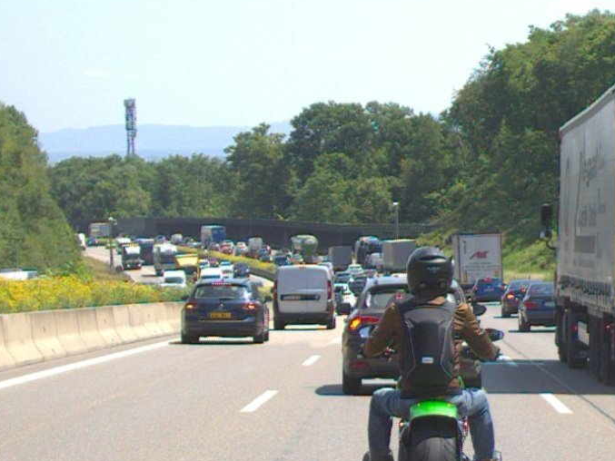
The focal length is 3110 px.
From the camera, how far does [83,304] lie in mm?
56902

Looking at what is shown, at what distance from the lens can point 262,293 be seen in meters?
67.5

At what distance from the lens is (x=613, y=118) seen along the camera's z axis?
46.3 metres

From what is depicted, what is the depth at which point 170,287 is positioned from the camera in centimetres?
7847

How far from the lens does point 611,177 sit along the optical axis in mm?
46929
